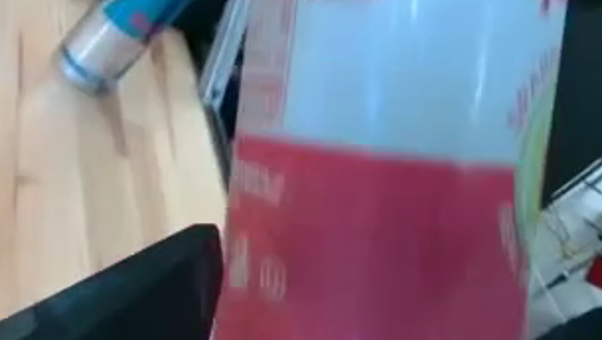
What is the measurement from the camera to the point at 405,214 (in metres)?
0.107

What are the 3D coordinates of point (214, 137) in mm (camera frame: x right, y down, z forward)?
(-80, -32, 633)

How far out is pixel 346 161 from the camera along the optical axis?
10.8 cm

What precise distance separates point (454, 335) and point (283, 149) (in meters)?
0.044

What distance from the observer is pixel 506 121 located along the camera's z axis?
10.8cm

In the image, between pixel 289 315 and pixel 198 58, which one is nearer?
pixel 289 315

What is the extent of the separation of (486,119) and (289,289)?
0.045 metres

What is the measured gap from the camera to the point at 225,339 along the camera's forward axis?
125mm

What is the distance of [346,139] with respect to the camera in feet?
0.354

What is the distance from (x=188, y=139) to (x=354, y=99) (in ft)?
1.658

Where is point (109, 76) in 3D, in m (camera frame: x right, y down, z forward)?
(-0.151, -0.076, 0.536)

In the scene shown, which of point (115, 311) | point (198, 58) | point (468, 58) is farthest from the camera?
point (198, 58)

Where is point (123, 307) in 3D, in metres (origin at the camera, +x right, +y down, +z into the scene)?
(-0.020, 0.016, 0.080)

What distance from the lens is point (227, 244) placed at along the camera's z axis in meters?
0.127

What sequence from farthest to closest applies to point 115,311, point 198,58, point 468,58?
point 198,58
point 468,58
point 115,311

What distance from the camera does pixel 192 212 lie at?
0.536m

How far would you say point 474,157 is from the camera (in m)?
0.107

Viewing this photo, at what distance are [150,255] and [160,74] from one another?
22.26 inches

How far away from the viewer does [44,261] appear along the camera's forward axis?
411mm

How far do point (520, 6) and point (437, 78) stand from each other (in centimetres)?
2.1

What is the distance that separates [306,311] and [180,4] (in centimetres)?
43.3

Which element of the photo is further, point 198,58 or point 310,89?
point 198,58
